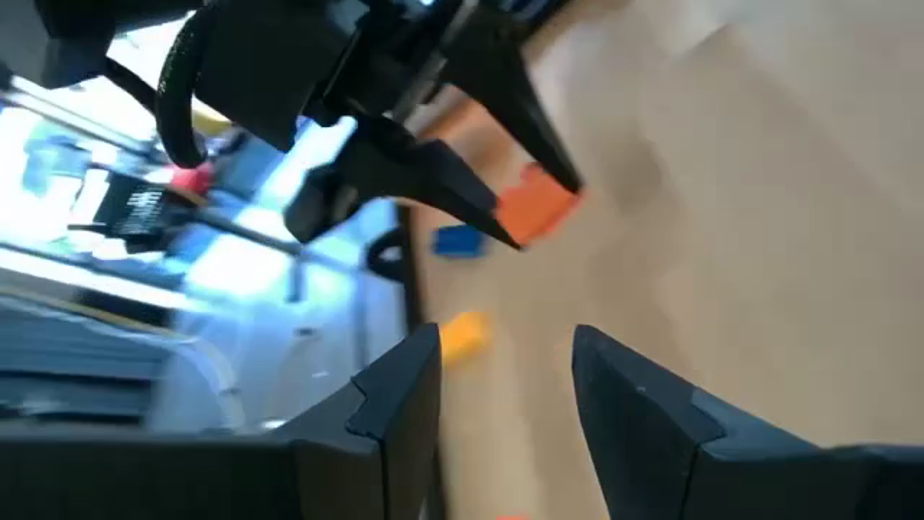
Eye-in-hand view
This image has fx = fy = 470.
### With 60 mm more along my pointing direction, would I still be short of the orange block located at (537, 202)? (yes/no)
Yes

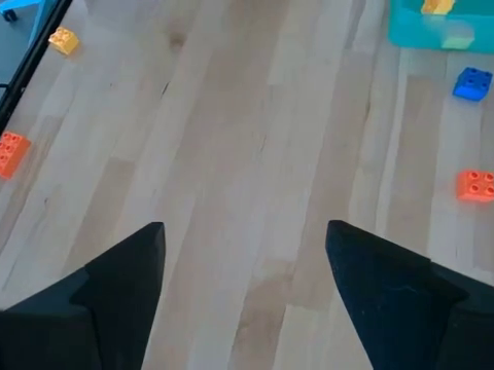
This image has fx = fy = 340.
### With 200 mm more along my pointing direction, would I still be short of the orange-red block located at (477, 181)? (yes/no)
Yes

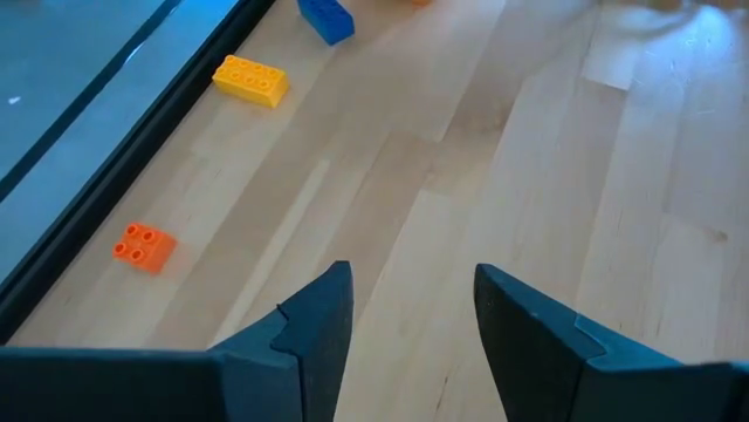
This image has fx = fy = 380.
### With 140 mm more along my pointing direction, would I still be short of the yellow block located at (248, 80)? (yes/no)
Yes

